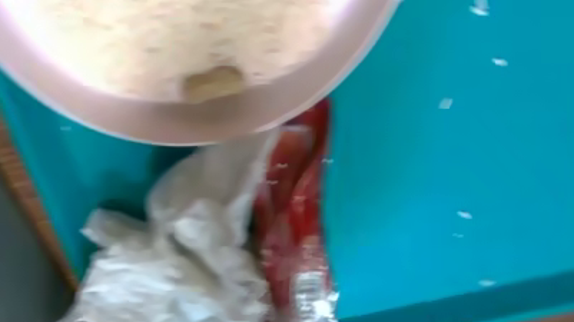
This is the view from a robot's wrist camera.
depth reading for the point at (563, 37):
21.3 centimeters
the point at (337, 75) depth (from camera):
19.5 centimeters
the crumpled napkin at (173, 269) to the plate at (168, 12) straight line:
11.3 centimeters
the crumpled napkin at (173, 269) depth from viewpoint:
20.8 centimeters
